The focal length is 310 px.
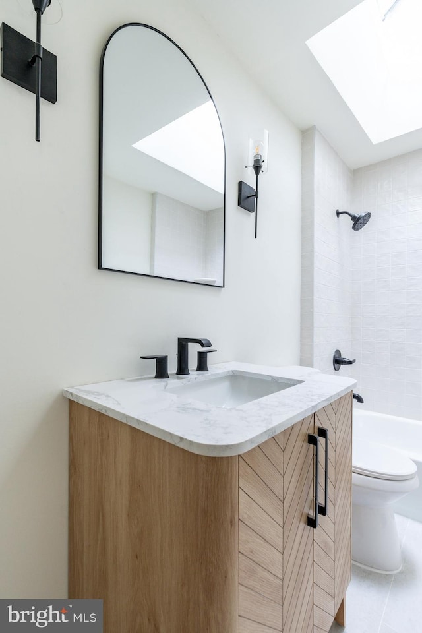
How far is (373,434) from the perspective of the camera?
2.44 metres

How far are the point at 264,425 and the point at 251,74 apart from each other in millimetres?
1847

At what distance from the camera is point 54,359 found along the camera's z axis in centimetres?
91

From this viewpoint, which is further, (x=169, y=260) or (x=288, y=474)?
(x=169, y=260)

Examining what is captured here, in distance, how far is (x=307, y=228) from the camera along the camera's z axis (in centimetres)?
215

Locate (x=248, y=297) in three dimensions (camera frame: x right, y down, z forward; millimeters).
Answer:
(201, -100, 1668)

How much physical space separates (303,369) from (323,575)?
93cm

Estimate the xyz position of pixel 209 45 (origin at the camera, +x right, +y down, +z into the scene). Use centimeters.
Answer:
(-1, -123, 142)

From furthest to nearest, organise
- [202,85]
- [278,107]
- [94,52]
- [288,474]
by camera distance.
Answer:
[278,107]
[202,85]
[94,52]
[288,474]

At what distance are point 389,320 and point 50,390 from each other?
2.60 m

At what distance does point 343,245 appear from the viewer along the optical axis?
104 inches

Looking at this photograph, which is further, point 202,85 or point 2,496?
point 202,85

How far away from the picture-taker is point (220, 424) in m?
0.66

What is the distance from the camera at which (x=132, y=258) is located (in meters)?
1.10

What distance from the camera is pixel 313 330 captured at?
2111mm

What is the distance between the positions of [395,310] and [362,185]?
1.14 meters

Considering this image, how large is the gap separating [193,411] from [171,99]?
118 cm

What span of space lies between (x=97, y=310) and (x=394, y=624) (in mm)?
1602

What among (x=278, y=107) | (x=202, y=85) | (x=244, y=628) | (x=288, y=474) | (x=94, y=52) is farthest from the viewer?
(x=278, y=107)

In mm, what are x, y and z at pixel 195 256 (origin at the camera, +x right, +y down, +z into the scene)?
(-66, -255, 1342)

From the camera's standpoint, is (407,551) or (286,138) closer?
(407,551)

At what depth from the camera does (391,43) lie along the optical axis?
78.8 inches

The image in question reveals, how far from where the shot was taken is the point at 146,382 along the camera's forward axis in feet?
3.43
